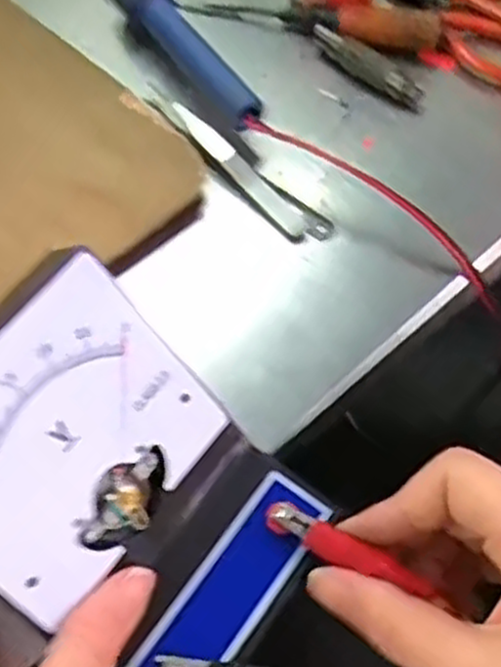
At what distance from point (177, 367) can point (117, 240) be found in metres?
0.106

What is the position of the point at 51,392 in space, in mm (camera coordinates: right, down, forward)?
(-61, 18, 235)

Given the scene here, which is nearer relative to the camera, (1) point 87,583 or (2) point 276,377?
(1) point 87,583

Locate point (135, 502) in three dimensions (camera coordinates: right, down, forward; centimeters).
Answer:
(-3.7, 5.5, 24.9)

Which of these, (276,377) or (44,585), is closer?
(44,585)

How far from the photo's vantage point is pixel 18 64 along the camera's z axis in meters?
0.400

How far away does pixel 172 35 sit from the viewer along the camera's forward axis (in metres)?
0.399

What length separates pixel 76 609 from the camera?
240mm

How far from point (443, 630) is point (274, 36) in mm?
319

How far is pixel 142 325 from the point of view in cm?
25.5

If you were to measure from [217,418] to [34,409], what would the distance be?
0.068 meters

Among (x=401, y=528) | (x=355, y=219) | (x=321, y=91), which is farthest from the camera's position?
(x=321, y=91)

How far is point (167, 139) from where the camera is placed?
0.372 m

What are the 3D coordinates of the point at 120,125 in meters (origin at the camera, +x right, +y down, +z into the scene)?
(-0.062, -0.099, 0.374)

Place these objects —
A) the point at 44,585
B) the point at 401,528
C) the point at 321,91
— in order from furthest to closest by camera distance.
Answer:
the point at 321,91
the point at 401,528
the point at 44,585

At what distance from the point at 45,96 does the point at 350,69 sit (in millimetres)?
155

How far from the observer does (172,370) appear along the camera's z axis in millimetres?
261

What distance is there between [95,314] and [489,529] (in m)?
0.138

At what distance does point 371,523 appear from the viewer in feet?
0.861

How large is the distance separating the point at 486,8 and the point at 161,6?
0.176m

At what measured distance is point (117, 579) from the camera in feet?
0.808

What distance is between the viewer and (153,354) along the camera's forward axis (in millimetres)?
257
